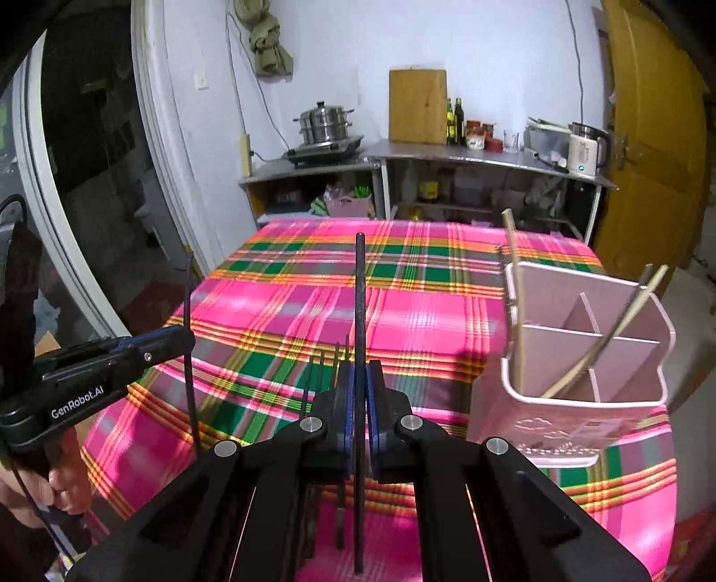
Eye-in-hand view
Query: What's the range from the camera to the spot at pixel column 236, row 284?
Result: approx. 0.454 meters
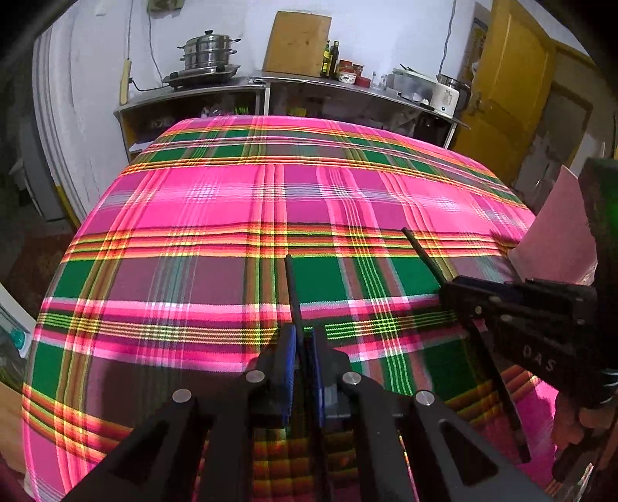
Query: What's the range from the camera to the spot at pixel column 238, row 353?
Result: approx. 0.116 meters
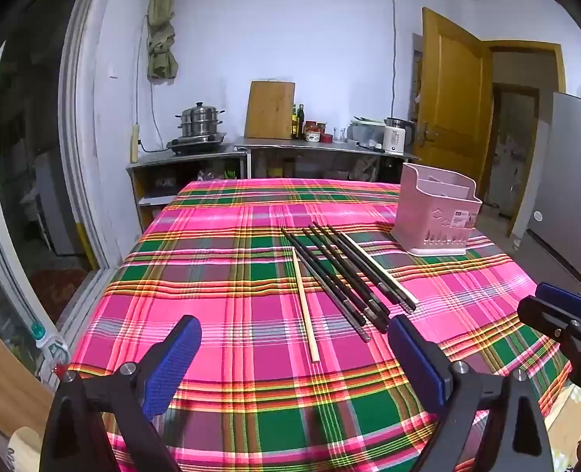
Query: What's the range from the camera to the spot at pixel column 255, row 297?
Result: approx. 0.280 meters
